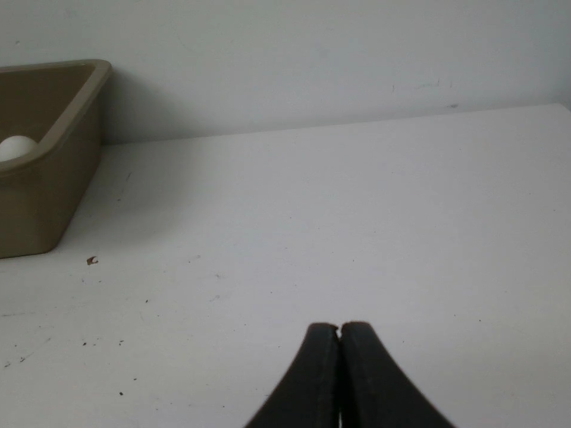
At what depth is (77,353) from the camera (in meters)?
0.345

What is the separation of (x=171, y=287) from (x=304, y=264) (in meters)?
0.096

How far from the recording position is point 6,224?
0.407 meters

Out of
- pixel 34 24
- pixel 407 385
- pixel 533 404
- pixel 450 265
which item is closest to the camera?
pixel 407 385

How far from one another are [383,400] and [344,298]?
0.924 feet

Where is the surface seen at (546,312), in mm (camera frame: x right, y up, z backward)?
(164, -62, -330)

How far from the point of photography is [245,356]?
329 millimetres

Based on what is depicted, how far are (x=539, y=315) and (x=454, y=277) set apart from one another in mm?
60

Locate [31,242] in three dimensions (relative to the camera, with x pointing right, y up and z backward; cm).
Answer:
(-19.1, -2.2, -42.4)

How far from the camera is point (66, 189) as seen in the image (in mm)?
447

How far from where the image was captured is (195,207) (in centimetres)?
47.4

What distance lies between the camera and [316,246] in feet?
1.347

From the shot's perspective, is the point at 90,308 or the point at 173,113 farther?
the point at 173,113

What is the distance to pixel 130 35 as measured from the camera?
539mm

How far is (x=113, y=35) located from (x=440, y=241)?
368mm

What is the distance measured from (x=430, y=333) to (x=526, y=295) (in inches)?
2.91

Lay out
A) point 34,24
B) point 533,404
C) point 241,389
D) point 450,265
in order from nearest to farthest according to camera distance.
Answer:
point 533,404 < point 241,389 < point 450,265 < point 34,24

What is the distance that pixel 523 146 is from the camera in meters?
0.510

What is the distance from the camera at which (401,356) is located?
1.029ft

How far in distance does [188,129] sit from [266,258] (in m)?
0.248

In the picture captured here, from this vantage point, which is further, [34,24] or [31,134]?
[31,134]

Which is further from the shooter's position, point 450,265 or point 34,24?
point 34,24

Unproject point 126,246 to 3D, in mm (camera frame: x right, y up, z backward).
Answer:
(-125, -26, -435)
